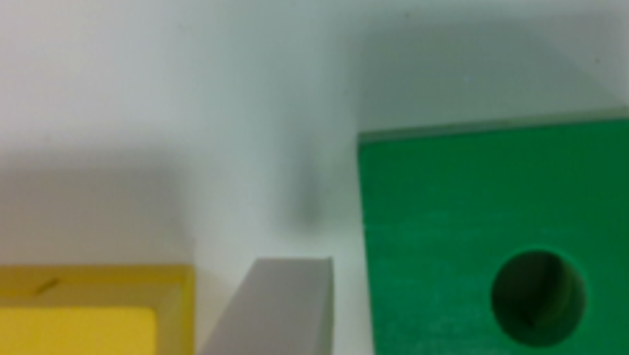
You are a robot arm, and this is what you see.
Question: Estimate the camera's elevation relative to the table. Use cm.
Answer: The camera is 16.1 centimetres above the table.

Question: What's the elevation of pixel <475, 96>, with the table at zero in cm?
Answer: Pixel <475, 96> is 0.0 centimetres above the table.

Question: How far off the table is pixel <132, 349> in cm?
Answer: Measured up from the table, pixel <132, 349> is at 2.8 centimetres.

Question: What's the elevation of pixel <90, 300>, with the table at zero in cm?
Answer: Pixel <90, 300> is 2.3 centimetres above the table.

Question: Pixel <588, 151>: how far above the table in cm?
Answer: Measured up from the table, pixel <588, 151> is at 2.9 centimetres.

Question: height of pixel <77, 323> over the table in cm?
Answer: Measured up from the table, pixel <77, 323> is at 2.8 centimetres.

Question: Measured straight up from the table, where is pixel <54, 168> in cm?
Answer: Relative to the table, the height of pixel <54, 168> is 0.0 centimetres.

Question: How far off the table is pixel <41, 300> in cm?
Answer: Measured up from the table, pixel <41, 300> is at 2.3 centimetres.

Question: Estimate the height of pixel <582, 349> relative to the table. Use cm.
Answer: Relative to the table, the height of pixel <582, 349> is 2.9 centimetres.

